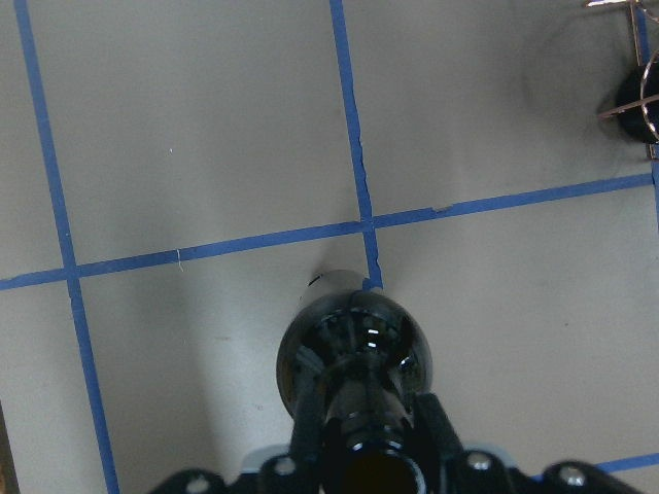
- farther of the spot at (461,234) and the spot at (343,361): The spot at (461,234)
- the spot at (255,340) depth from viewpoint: 39.1cm
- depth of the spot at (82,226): 38.0cm
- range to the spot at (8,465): 39.0cm
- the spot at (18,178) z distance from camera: 37.6cm
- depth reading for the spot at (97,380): 38.8cm
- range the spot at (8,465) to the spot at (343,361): 36.3cm
